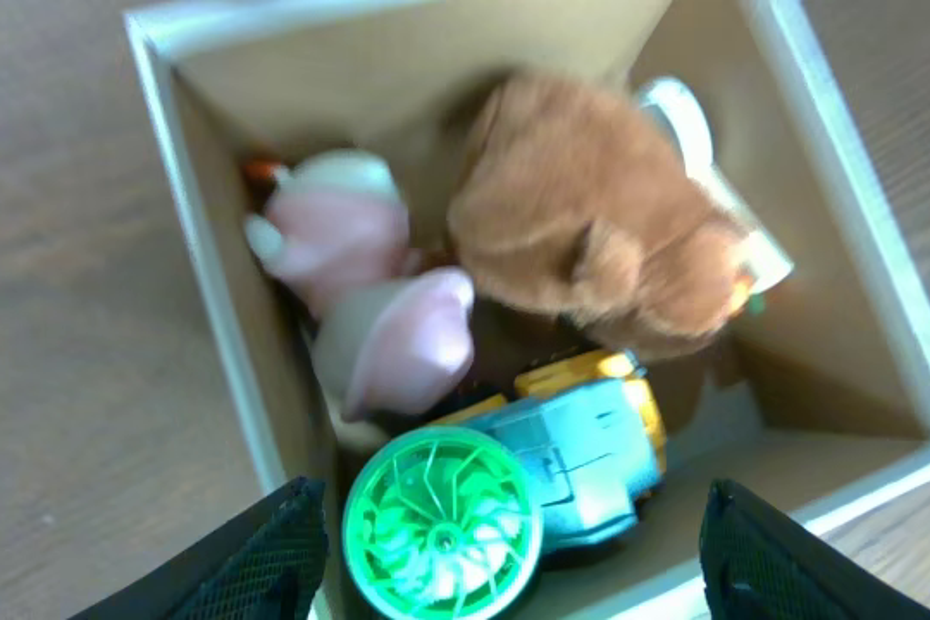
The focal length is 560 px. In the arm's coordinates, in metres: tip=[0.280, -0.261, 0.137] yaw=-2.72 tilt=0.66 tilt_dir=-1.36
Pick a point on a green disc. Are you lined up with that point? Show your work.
Green disc: at (441, 514)
Going straight down, the gripper lands at: (468, 476)
Error right in the image ≈ -0.006 m
Error up in the image ≈ -0.009 m
Image right, in the arm's axes = (cos(yaw), sin(yaw)) = (cos(-2.72), sin(-2.72)) = (-0.912, -0.409)
Image up, in the arm's axes = (-sin(yaw), cos(yaw)) = (0.409, -0.912)
Move = error right · image right + error up · image up = -0.006 · (-0.912, -0.409) + (-0.009) · (0.409, -0.912) = (0.002, 0.011) m
Target = tip + move = (0.280, -0.261) + (0.002, 0.011) = (0.282, -0.250) m
Length of the move = √(0.002² + 0.011²) = 0.011 m
Lined up (within 0.02 m)? 0.011 < 0.02, so yes
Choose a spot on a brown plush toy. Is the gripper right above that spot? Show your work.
Brown plush toy: at (595, 240)
Going straight down, the gripper lands at: (468, 476)
Error right in the image ≈ 0.037 m
Error up in the image ≈ 0.069 m
Image right, in the arm's axes = (cos(yaw), sin(yaw)) = (cos(-2.72), sin(-2.72)) = (-0.912, -0.409)
Image up, in the arm's axes = (-sin(yaw), cos(yaw)) = (0.409, -0.912)
Move = error right · image right + error up · image up = 0.037 · (-0.912, -0.409) + 0.069 · (0.409, -0.912) = (-0.006, -0.078) m
Target = tip + move = (0.280, -0.261) + (-0.006, -0.078) = (0.274, -0.339) m
Length of the move = √((-0.006)² + (-0.078)²) = 0.078 m
Lined up (within 0.02 m)? 0.078 ≥ 0.02, so no
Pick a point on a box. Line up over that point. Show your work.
Box: at (836, 421)
Going straight down, the gripper lands at: (468, 476)
Error right in the image ≈ 0.141 m
Error up in the image ≈ 0.016 m
Image right, in the arm's axes = (cos(yaw), sin(yaw)) = (cos(-2.72), sin(-2.72)) = (-0.912, -0.409)
Image up, in the arm's axes = (-sin(yaw), cos(yaw)) = (0.409, -0.912)
Move = error right · image right + error up · image up = 0.141 · (-0.912, -0.409) + 0.016 · (0.409, -0.912) = (-0.122, -0.072) m
Target = tip + move = (0.280, -0.261) + (-0.122, -0.072) = (0.158, -0.333) m
Length of the move = √((-0.122)² + (-0.072)²) = 0.142 m
Already lined up (within 0.02 m)? 0.142 ≥ 0.02, so no
